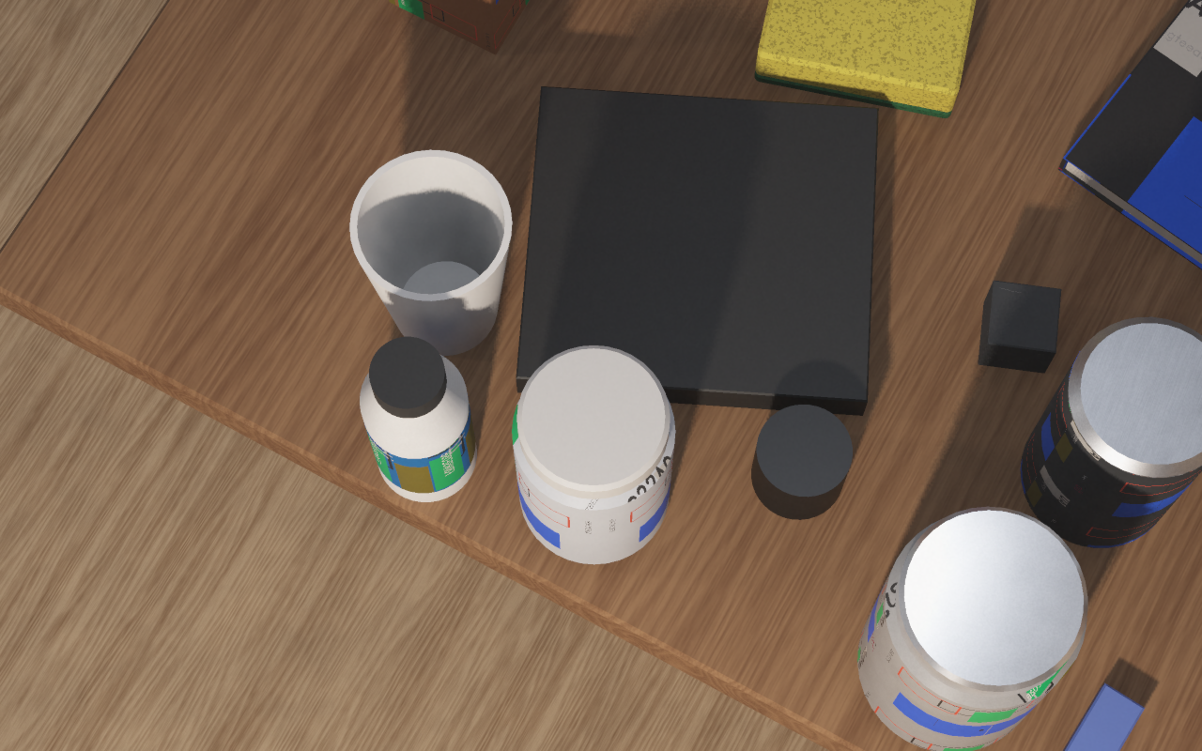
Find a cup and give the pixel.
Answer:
(435, 246)

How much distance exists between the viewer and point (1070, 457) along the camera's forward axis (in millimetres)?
962

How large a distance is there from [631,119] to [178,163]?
0.208 meters

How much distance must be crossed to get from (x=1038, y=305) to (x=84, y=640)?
884mm

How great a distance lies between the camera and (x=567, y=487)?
93.3 centimetres

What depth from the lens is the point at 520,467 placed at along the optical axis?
95.5 cm

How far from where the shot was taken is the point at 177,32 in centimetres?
112.0

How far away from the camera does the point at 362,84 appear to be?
3.647ft

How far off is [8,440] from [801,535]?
34.23 inches

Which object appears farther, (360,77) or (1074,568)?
(360,77)

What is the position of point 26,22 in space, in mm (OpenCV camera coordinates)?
(-442, -272, 1848)

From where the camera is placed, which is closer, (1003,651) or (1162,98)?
(1003,651)

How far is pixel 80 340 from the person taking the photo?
42.75 inches

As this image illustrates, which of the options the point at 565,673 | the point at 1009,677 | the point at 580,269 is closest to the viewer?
the point at 1009,677

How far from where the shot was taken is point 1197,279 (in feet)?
3.548

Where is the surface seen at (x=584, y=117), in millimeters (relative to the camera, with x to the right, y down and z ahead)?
(-7, -116, 1083)

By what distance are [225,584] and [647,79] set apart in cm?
72.3

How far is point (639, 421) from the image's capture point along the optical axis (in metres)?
0.939
